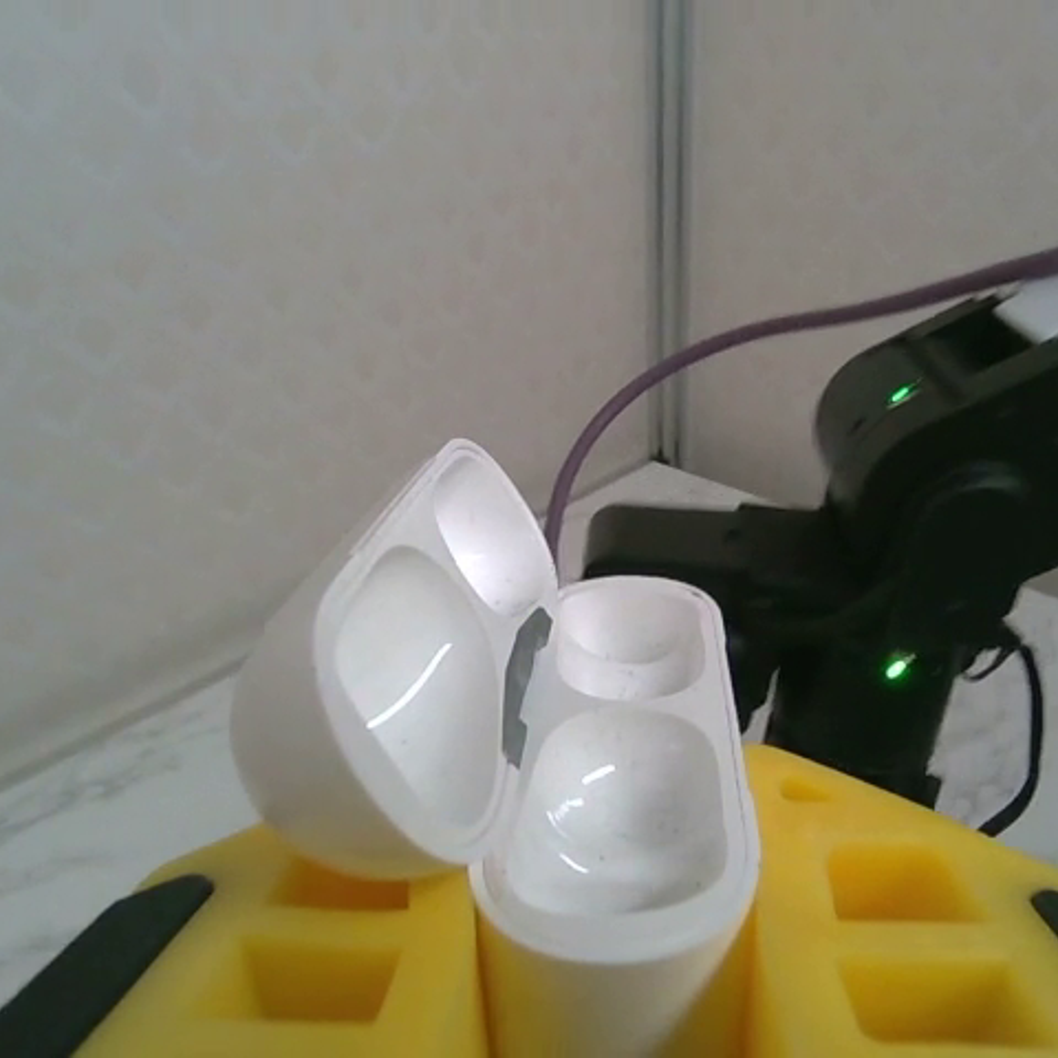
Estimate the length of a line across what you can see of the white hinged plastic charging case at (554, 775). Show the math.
True span ≈ 4.0 cm
Endpoints: (333, 556), (728, 947)
Span in pixels = √((728 − 333)² + (947 − 556)²) = 556 px
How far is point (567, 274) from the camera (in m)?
0.84
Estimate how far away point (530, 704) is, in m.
0.08
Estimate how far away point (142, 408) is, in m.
0.58
